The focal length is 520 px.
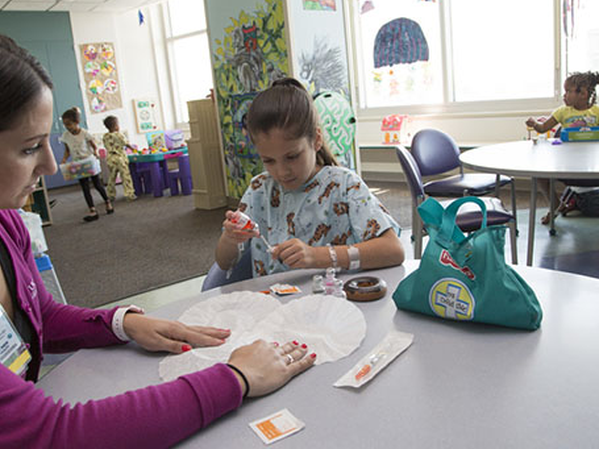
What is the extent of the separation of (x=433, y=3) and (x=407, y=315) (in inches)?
229

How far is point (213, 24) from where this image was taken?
543 cm

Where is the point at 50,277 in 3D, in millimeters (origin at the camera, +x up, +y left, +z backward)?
(-253, 1198, -2517)

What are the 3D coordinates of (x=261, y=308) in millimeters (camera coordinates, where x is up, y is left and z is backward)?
(-182, 82, -1123)

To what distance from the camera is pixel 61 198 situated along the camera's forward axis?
8.33 m

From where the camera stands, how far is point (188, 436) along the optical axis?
721 millimetres

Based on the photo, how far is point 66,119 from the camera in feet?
19.8

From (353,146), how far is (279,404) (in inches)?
162

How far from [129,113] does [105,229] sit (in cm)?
531

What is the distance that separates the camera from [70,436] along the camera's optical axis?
2.17ft

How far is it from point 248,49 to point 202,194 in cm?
187

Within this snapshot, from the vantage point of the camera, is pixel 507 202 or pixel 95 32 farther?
pixel 95 32

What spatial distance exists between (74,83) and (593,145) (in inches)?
339

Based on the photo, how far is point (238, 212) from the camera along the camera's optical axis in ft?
4.76

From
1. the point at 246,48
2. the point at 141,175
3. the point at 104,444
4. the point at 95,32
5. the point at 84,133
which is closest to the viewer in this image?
the point at 104,444

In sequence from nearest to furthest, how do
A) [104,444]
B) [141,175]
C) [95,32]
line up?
1. [104,444]
2. [141,175]
3. [95,32]

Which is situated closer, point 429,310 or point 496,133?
point 429,310

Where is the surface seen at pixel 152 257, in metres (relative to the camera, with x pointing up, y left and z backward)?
(-0.27, 1.22, -4.31)

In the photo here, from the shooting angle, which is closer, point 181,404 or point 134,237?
point 181,404

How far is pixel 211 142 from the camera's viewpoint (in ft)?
20.1

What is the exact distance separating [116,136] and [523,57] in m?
5.10

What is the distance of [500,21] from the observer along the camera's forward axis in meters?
5.56

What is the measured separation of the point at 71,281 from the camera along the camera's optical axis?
3.90 meters
